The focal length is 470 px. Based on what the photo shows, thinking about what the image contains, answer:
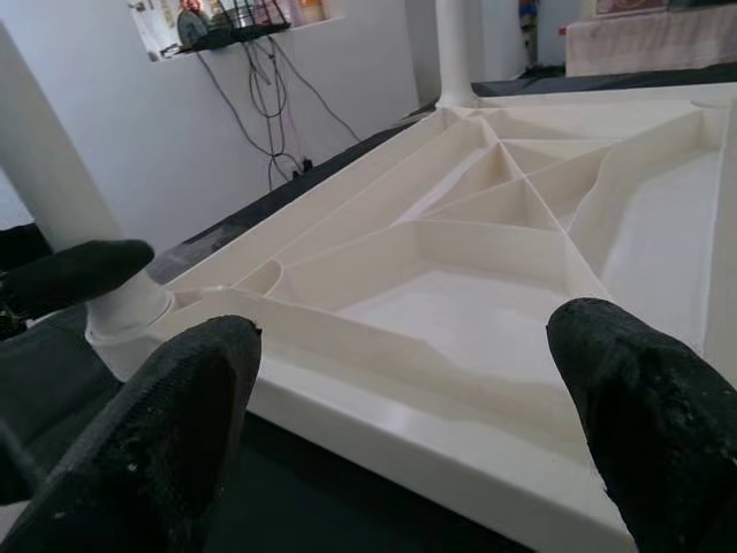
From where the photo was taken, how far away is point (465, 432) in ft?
0.549

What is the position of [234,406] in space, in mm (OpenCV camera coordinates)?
(-24, 24, 82)

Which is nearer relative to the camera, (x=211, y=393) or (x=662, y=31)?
(x=211, y=393)

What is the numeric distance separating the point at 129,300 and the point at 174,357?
23.5 cm

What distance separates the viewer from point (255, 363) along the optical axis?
0.095 meters

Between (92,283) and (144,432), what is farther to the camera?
(92,283)

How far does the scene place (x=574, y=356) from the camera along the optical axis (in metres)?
0.089

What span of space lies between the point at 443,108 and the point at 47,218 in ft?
1.296

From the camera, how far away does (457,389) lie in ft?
0.604

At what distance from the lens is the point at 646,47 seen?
1057 millimetres

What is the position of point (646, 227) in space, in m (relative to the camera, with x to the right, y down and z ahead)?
(0.158, -0.025, 0.264)

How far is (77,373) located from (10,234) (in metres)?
0.103

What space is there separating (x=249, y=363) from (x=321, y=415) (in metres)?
0.101

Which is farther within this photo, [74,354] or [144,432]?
[74,354]

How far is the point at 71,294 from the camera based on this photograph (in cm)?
24.0

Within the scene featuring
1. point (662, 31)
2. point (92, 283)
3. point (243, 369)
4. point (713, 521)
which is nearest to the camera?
point (713, 521)

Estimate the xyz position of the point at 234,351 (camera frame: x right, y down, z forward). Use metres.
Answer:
(-0.024, 0.015, 0.084)

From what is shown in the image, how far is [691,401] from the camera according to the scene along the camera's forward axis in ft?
0.204

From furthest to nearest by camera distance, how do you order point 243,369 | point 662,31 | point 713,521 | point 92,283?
1. point 662,31
2. point 92,283
3. point 243,369
4. point 713,521

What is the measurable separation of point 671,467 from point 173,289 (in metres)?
0.291

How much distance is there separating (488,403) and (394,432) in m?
0.038

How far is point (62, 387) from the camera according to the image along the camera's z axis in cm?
29.7

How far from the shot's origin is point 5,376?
1.048 ft
